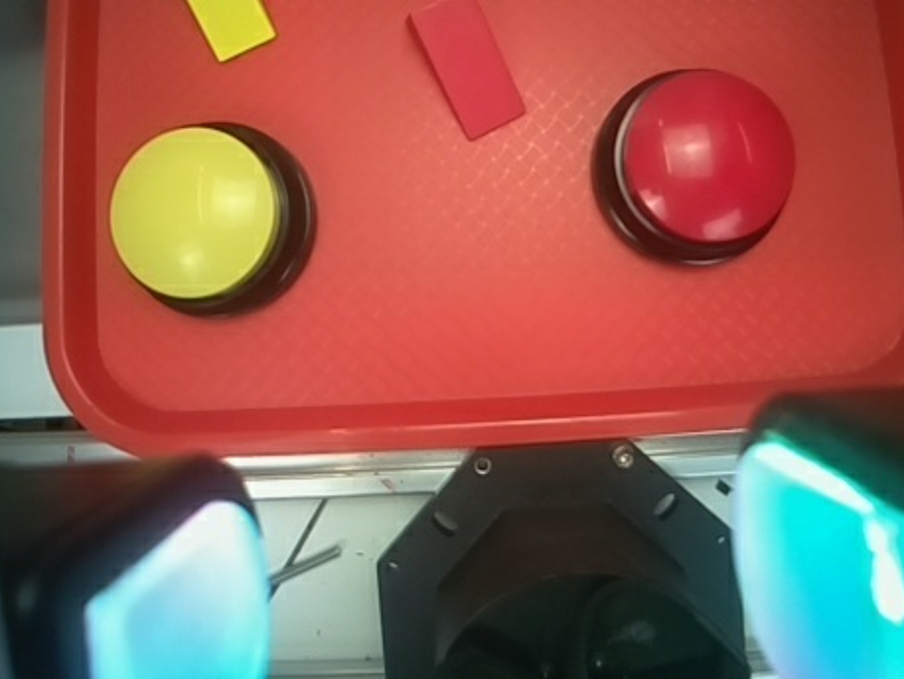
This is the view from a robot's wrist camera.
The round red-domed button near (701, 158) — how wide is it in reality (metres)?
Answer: 0.078 metres
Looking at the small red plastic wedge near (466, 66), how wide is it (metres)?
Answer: 0.031 metres
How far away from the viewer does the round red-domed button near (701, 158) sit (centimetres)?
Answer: 27.1 centimetres
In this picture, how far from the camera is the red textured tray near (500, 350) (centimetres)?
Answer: 29.7 centimetres
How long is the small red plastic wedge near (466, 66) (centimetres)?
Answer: 6.2 centimetres
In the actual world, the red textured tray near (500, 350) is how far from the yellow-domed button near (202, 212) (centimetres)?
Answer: 14.0 centimetres
